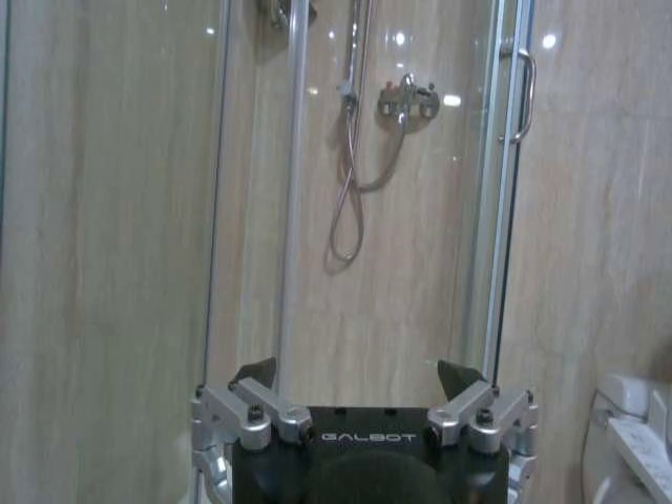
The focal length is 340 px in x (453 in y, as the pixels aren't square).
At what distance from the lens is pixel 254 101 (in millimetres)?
1329

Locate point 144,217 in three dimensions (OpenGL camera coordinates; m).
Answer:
(-0.348, 0.048, -0.600)

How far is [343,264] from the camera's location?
127.3cm

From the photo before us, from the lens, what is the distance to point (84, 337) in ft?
2.004

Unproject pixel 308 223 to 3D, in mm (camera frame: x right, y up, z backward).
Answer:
(-128, 89, -1299)

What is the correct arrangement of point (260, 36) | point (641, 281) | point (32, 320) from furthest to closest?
1. point (260, 36)
2. point (641, 281)
3. point (32, 320)

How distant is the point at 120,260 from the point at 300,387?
838 mm

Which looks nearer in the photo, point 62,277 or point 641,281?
point 62,277

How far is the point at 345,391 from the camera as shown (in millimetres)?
1270

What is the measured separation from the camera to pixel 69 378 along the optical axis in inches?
23.46

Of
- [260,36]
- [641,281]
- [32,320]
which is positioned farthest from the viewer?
[260,36]

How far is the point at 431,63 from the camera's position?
48.23 inches

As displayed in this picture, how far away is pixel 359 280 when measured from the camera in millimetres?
1263

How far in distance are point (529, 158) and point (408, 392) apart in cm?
73.2

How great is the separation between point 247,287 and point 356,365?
1.584ft

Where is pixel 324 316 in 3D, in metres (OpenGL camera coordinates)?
(-0.064, -0.174, -1.285)

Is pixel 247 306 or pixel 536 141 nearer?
pixel 536 141

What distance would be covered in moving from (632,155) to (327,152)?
1.016 m

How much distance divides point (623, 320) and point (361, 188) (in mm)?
924

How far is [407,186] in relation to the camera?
1235 millimetres

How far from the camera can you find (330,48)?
50.65 inches

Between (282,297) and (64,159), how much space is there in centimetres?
43.6
